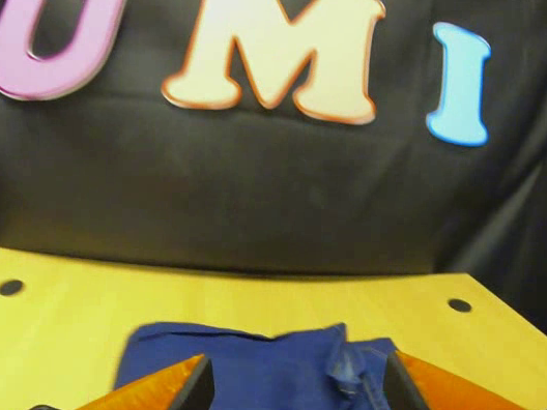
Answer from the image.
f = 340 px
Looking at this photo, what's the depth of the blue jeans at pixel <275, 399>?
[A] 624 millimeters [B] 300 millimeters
B

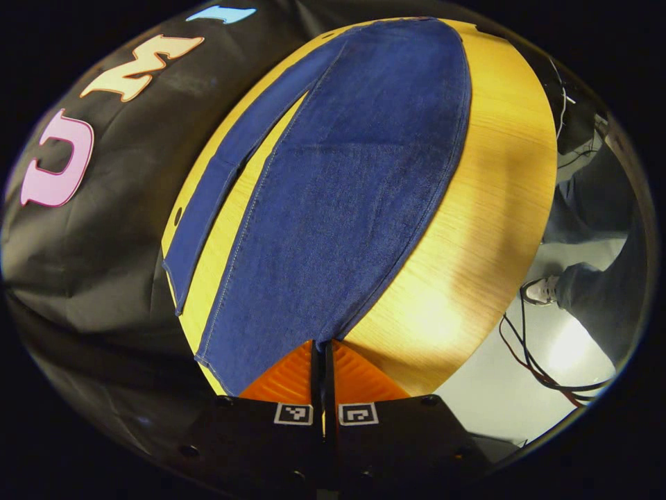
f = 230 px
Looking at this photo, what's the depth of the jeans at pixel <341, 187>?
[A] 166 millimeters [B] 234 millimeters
A

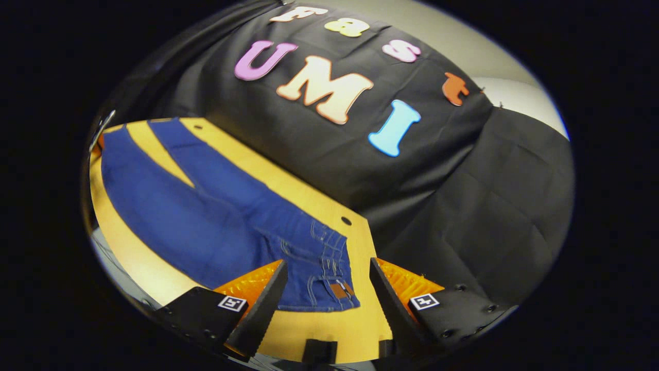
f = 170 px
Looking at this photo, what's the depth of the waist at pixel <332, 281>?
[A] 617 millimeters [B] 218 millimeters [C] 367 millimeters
C

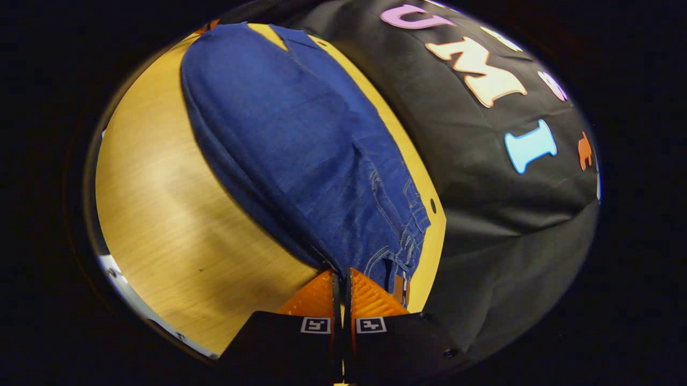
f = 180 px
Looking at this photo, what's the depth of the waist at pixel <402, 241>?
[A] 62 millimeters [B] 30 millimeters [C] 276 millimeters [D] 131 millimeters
C

